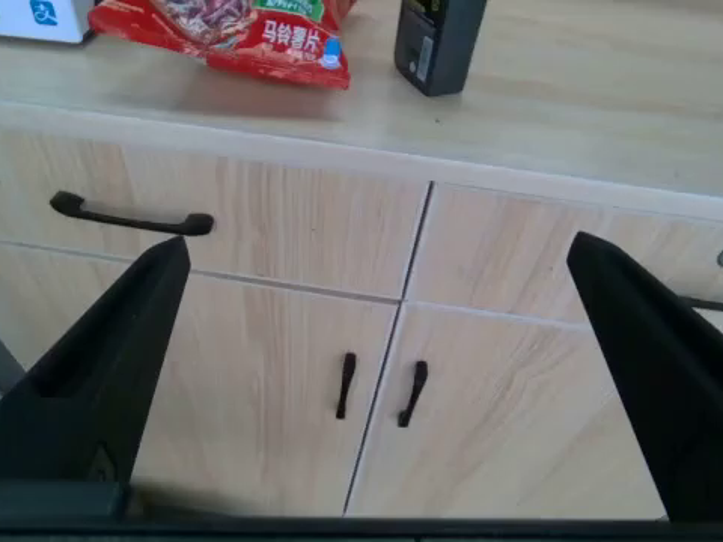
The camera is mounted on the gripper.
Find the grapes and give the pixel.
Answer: Not in the image.
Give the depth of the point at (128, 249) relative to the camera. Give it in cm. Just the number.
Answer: 42.3
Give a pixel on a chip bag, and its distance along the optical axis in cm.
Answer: (228, 30), 31.0 cm
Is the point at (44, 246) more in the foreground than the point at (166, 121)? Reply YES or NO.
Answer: NO.
